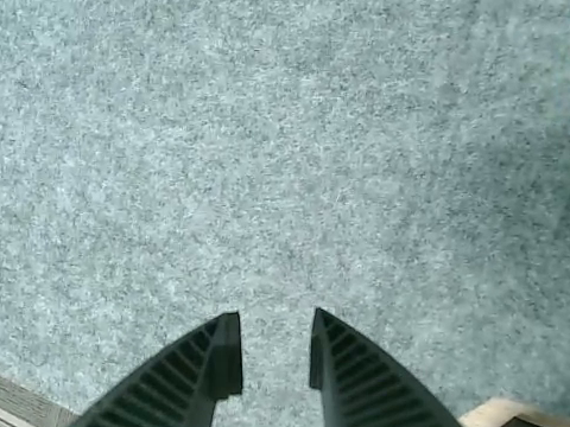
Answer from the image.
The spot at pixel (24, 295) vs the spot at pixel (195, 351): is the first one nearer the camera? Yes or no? no
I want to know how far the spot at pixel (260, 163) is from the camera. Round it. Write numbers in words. ten inches
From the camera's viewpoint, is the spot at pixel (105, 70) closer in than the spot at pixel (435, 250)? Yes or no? no
